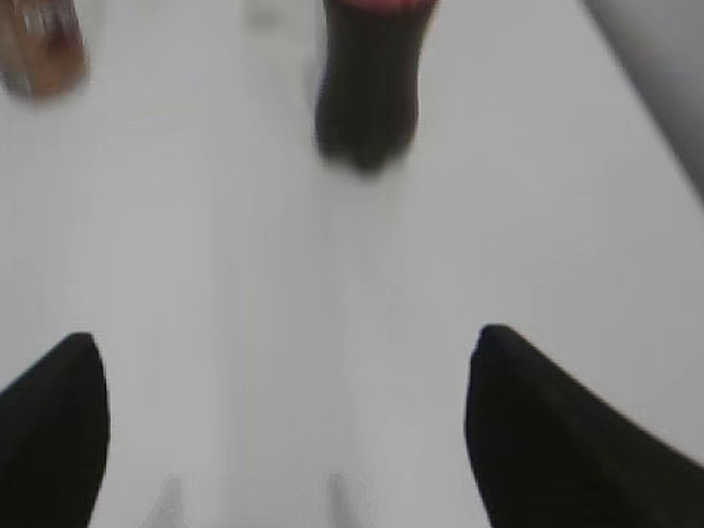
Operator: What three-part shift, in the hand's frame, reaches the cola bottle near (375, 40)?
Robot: The cola bottle near (375, 40) is 1.8 inches right, 0.5 inches up and 10.5 inches forward.
